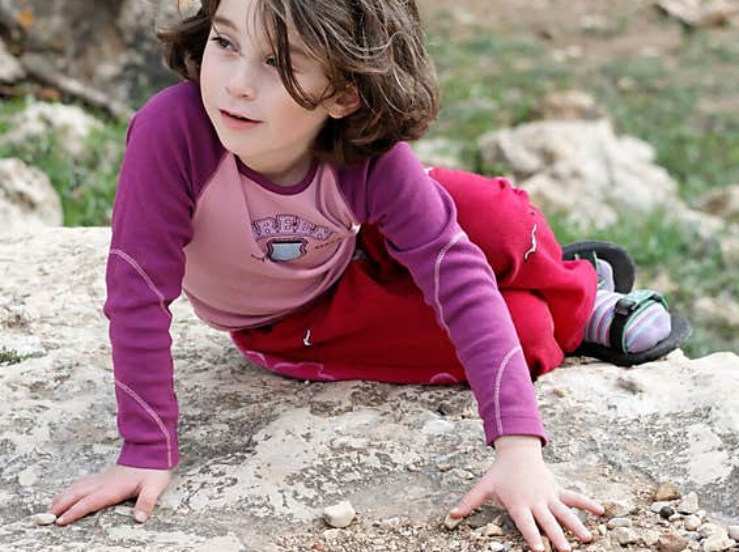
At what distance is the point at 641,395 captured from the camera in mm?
2656

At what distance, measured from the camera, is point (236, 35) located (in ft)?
7.51

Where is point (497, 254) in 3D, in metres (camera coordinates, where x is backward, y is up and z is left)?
(-2.75, 0.04, -0.26)

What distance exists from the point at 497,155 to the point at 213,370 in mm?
3409

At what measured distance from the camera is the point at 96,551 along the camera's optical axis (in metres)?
2.19

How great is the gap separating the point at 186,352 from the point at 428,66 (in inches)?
35.9

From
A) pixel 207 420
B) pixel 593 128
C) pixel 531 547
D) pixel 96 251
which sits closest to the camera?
pixel 531 547

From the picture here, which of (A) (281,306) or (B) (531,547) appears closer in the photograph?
(B) (531,547)

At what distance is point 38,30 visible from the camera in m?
6.20

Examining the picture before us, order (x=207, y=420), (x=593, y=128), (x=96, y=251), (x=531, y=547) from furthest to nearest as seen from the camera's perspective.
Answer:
(x=593, y=128) > (x=96, y=251) > (x=207, y=420) > (x=531, y=547)

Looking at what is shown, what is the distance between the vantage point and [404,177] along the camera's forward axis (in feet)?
8.27

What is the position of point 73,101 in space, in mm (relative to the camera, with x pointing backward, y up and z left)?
(-5918, 767, 1298)

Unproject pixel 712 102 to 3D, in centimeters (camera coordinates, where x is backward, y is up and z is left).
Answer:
(-743, 96, -189)

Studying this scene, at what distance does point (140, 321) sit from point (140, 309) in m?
0.02

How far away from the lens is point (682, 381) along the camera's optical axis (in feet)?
8.94

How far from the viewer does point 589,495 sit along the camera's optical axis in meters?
2.36

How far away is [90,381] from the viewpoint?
2756 millimetres

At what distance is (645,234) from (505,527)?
3.01 m

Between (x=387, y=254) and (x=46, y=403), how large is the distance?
750mm

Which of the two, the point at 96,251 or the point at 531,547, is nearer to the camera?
the point at 531,547

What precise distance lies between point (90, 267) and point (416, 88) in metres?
1.19

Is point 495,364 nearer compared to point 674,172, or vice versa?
point 495,364

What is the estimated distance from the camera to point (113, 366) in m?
2.63
